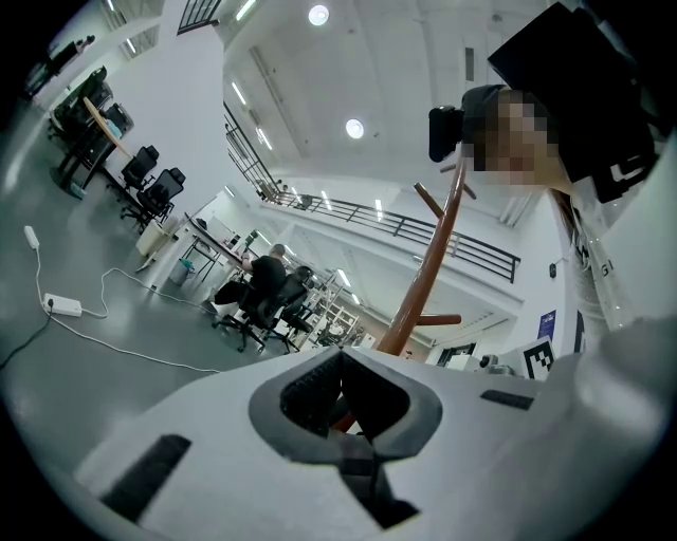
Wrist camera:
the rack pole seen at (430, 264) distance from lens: 0.23m
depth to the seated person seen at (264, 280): 1.68m
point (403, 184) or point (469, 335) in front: point (469, 335)
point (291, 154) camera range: 6.54m
